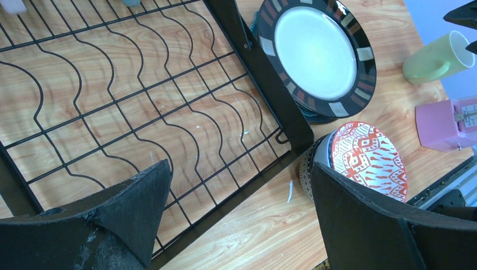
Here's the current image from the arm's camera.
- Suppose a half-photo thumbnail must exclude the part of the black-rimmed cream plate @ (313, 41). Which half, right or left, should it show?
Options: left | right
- left
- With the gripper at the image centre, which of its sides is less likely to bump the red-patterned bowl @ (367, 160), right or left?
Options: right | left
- left
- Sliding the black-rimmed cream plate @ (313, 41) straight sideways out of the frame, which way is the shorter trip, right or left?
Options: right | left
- right
